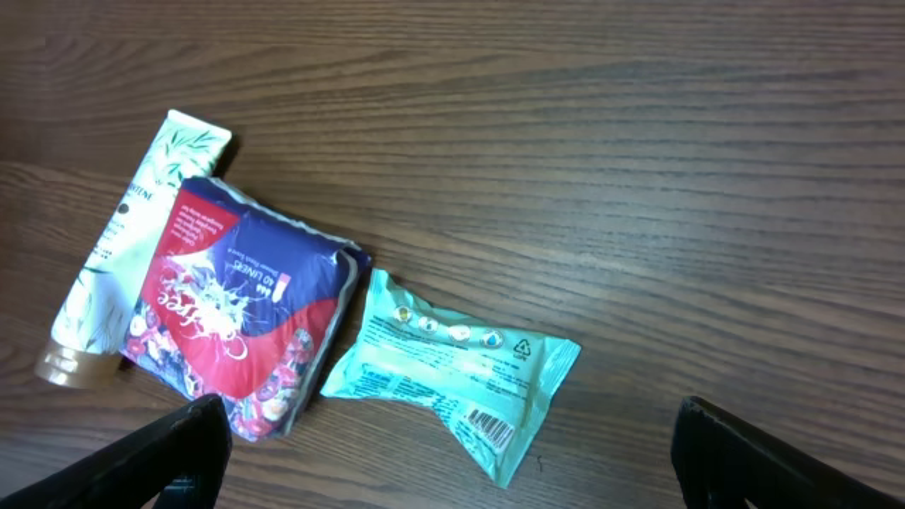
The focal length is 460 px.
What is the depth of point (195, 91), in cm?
37.0
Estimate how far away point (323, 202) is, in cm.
32.3
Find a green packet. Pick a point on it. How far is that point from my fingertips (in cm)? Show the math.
Where the fingertips would meet: at (447, 421), depth ≈ 9.5 cm
Green packet: at (434, 359), depth ≈ 25.5 cm
Ahead = object depth − fingertip depth = 25.5 − 9.5 = 16.0 cm
Right of the fingertips ≈ -0.7 cm
Down from the fingertips ≈ 2.5 cm
Straight-line distance = √(ahead² + right² + down²) = √(16.0² + (-0.7)² + 2.5²) = 16.2 cm
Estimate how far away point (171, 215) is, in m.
0.29
